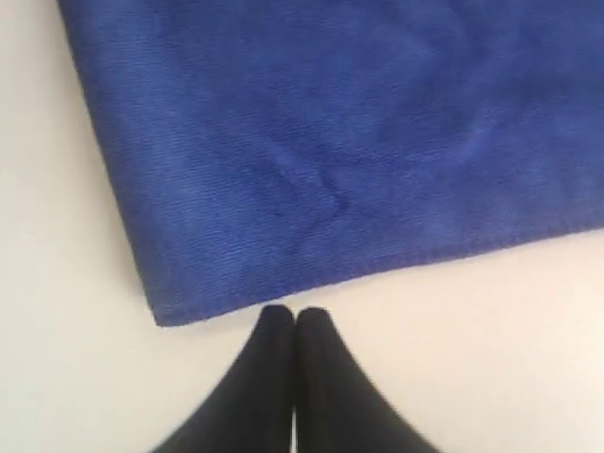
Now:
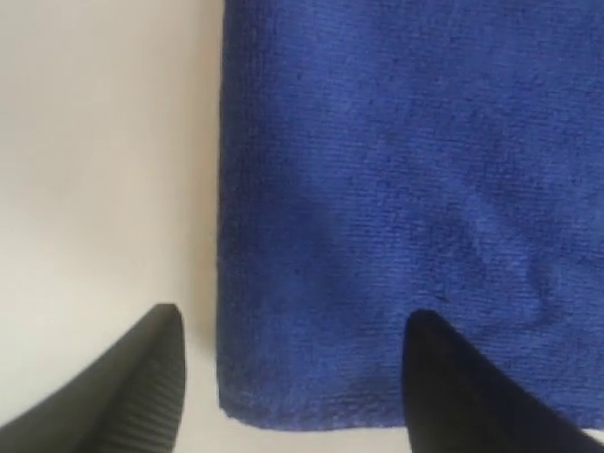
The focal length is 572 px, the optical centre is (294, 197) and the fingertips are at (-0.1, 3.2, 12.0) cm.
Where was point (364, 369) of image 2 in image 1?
[240, 271]
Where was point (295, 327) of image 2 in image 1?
[183, 255]
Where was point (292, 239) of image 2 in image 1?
[165, 202]
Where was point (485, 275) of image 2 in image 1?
[295, 190]
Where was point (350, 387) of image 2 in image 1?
[232, 283]
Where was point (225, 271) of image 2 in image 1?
[130, 230]
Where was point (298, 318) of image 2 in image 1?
[183, 249]
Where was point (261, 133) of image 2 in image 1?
[123, 143]
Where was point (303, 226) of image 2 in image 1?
[169, 192]
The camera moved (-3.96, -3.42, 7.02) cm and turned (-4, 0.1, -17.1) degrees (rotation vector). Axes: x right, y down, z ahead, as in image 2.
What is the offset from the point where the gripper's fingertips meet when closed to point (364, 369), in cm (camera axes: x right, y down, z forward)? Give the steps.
Same point in image 1: (240, 271)
Lens distortion: small
With the camera's turn undone = (240, 271) rotated by (4, -0.1, 17.1) degrees = (226, 212)
Shift in y = 212 - 369 = -157 px
Pixels from centre = 212 - 197 = 15 px
Depth = (focal length * move down - pixels from centre * move ahead) / shift = (572 * (-3.42) - 15 * 7.02) / (-157) = (-1956.24 - 105.3) / (-157) = -2061.54 / (-157) = 13.1 cm
Right of the camera = (x - centre x) * depth / focal length = (364 - 294) * 13.1 / 572 = 1.6 cm
Down from the camera = (y - centre y) * depth / focal length = (369 - 197) * 13.1 / 572 = 3.9 cm
Offset = (right, down, depth) - fingertips = (1.6, 3.9, 13.1) - (-0.1, 3.2, 12.0) = (1.7, 0.7, 1.1) cm
Between the fingers? maybe
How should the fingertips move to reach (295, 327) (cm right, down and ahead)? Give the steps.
Same point in image 1: (183, 255)
Lens distortion: small
With the camera's turn undone = (183, 255) rotated by (4, -0.1, 17.1) degrees = (176, 180)
Shift in y = 180 - 327 = -147 px
Pixels from centre = 180 - 197 = -17 px
Depth = (focal length * move down - pixels from centre * move ahead) / shift = (572 * (-3.42) - (-17) * 7.02) / (-147) = (-1956.24 - (-119.34)) / (-147) = -1836.9 / (-147) = 12.5 cm
Right of the camera = (x - centre x) * depth / focal length = (295 - 294) * 12.5 / 572 = 0.0 cm
Down from the camera = (y - centre y) * depth / focal length = (327 - 197) * 12.5 / 572 = 2.8 cm
Offset = (right, down, depth) - fingertips = (0.0, 2.8, 12.5) - (-0.1, 3.2, 12.0) = (0.1, -0.4, 0.5) cm
Between the fingers? maybe
